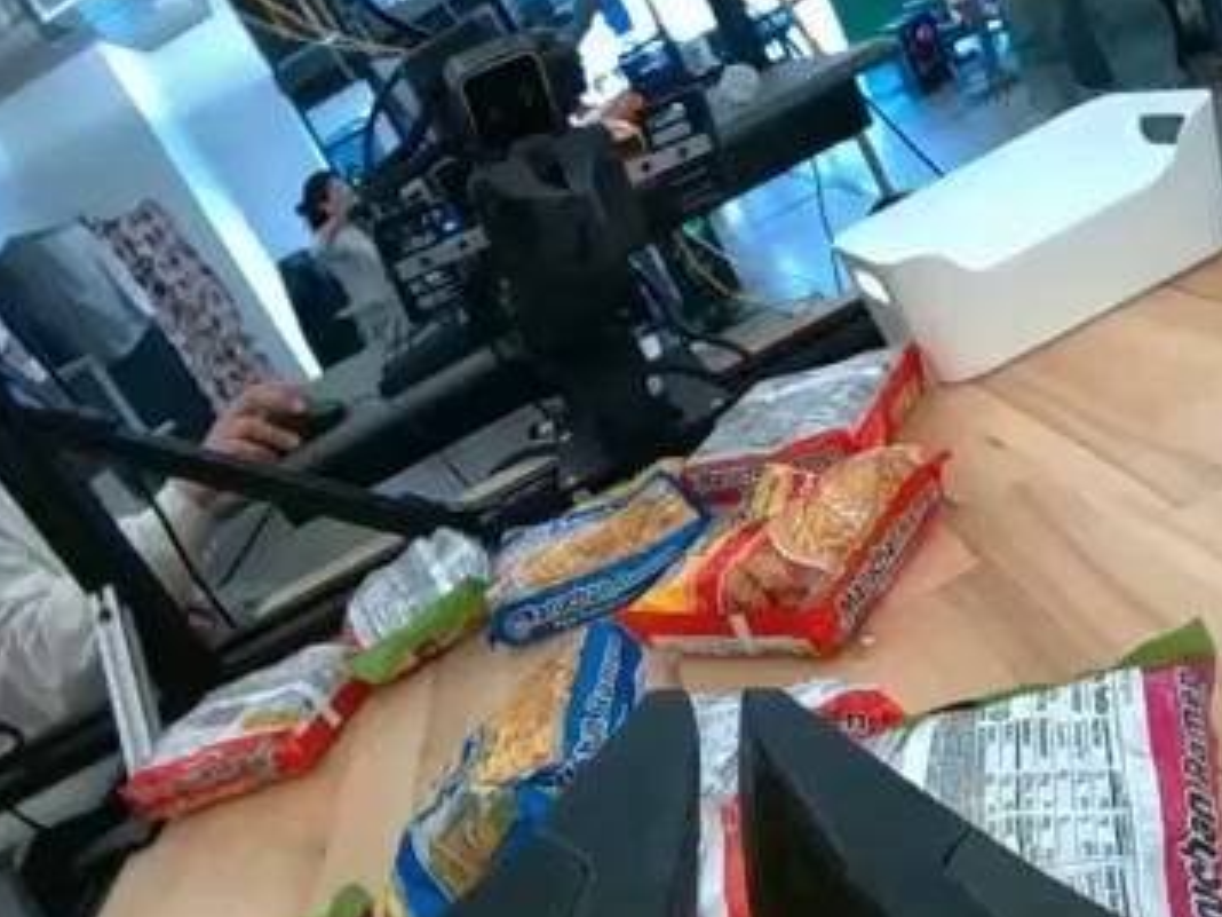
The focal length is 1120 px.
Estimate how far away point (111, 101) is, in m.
4.45
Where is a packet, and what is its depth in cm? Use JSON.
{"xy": [252, 740], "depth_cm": 59.5}
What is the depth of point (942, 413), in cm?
60.7
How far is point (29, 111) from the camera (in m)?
4.34
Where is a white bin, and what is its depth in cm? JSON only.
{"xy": [959, 293], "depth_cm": 59.1}
